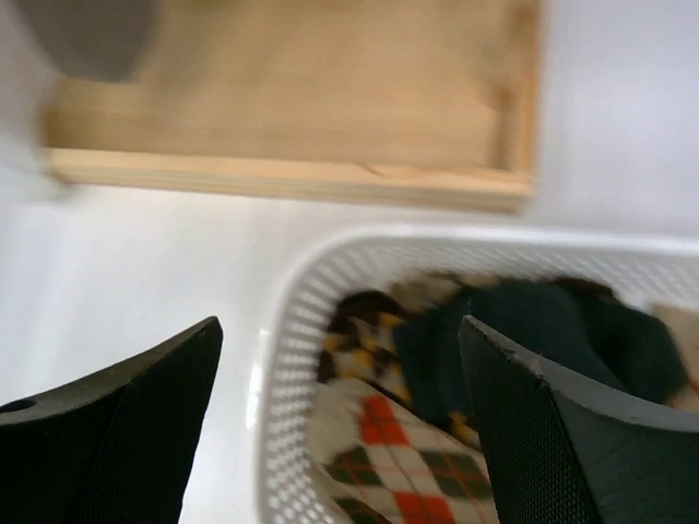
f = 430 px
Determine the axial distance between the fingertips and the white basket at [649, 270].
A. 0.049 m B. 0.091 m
B.
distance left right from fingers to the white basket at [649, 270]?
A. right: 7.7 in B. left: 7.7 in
A.
